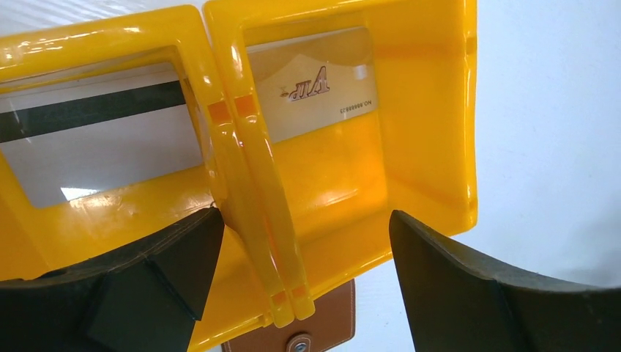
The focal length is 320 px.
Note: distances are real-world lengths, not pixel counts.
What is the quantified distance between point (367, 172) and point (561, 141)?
0.249m

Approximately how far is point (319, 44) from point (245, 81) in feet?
0.281

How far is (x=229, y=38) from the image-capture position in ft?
0.359

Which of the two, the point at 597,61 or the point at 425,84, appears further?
the point at 597,61

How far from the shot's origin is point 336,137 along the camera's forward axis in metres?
0.211

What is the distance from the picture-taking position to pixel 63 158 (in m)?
0.157

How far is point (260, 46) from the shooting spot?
16.8 cm

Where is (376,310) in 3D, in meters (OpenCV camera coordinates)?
(0.058, 0.123, 0.297)

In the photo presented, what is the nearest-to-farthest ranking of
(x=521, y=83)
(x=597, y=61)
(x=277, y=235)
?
(x=277, y=235)
(x=521, y=83)
(x=597, y=61)

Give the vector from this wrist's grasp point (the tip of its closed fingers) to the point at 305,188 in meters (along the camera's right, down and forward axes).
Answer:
(-0.001, -0.010, 0.062)

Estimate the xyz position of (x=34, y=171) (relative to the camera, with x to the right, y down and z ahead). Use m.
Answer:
(-0.137, -0.004, 0.153)

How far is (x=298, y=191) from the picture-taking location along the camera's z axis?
0.687 ft

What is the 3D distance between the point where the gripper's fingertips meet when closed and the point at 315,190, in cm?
6.7

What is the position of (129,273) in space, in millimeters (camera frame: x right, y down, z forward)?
(-45, 23, 77)

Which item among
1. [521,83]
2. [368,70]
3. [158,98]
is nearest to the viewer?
[158,98]

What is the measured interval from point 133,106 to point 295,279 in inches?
4.71

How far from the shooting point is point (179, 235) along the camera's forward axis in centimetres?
10.5

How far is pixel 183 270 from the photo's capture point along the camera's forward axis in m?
0.107

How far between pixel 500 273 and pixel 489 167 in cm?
25.9

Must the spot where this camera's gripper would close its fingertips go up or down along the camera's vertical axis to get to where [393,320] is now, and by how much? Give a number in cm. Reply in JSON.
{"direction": "down", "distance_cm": 12.3}

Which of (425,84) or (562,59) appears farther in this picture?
(562,59)

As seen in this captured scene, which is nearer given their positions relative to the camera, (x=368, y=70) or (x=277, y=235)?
(x=277, y=235)

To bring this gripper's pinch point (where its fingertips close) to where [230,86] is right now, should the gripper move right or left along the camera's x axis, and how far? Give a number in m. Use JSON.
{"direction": "left", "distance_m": 0.025}

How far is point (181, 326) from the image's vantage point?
10.6 cm

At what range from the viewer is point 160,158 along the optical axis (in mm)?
176

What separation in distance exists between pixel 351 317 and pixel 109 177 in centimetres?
20.2

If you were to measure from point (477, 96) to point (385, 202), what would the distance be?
123 millimetres
